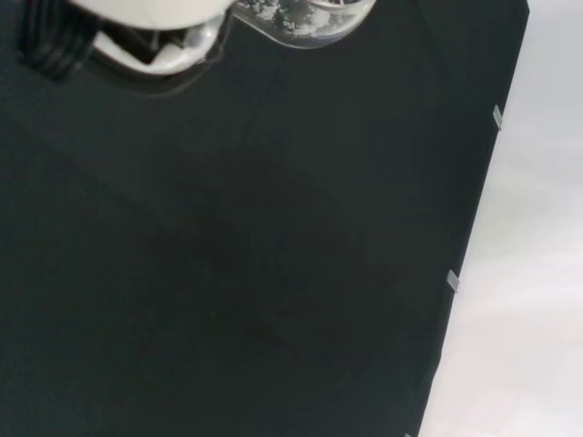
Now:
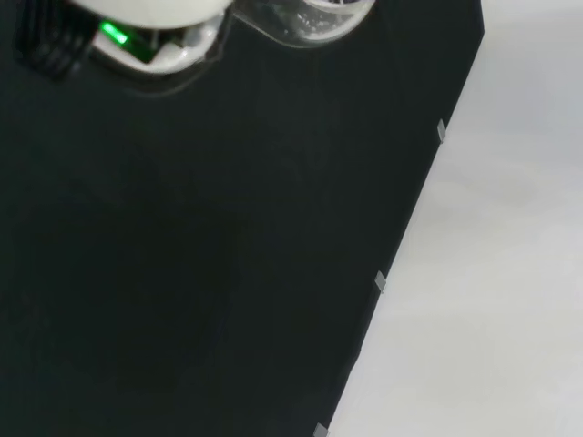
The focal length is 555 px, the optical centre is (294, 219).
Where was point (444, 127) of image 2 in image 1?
[501, 113]
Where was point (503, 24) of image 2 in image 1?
[548, 1]
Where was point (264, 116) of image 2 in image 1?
[311, 125]
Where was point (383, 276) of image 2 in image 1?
[456, 275]
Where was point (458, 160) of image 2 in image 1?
[520, 146]
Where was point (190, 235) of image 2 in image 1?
[252, 250]
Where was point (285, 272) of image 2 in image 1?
[352, 280]
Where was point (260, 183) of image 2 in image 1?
[314, 192]
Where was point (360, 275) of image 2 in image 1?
[430, 276]
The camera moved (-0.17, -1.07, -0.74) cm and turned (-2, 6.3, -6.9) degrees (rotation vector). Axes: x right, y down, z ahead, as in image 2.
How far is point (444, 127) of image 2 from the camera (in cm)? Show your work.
Same point in image 1: (501, 113)
Lens distortion: small
Without the rotation = (501, 113) rotated by (2, -6.3, 6.9) degrees = (447, 118)
Disparity in y = 118 − 127 = -9 px, too small to triangulate
Depth by eye ≈ 97.6 cm
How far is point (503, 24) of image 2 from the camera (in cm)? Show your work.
Same point in image 1: (548, 1)
Lens distortion: small
Without the rotation = (548, 1) rotated by (2, -6.3, 6.9) degrees = (505, 16)
Disparity in y = 16 − 24 = -8 px, too small to triangulate
Depth by eye ≈ 105.2 cm
